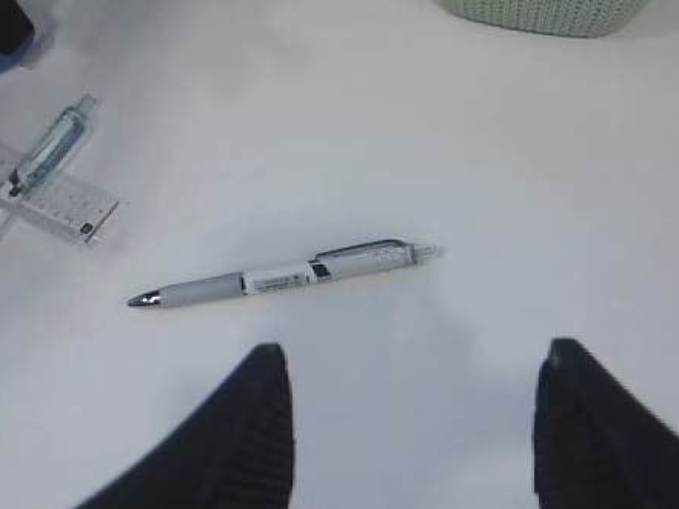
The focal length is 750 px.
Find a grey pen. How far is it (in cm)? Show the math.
Position in the image: (385, 256)
Edge pixels: (131, 306), (433, 245)
Size in the image = √((433 − 131)² + (306 − 245)²) = 308 px
Actual size ≈ 14.8 cm
Distance = focal length × actual size / size in the image = 750 × 14.8 / 308 = 36.0 cm
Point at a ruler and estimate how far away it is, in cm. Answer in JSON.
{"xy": [70, 209], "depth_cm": 38.9}
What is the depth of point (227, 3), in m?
0.458
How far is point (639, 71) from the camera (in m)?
0.430
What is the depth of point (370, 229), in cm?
38.6
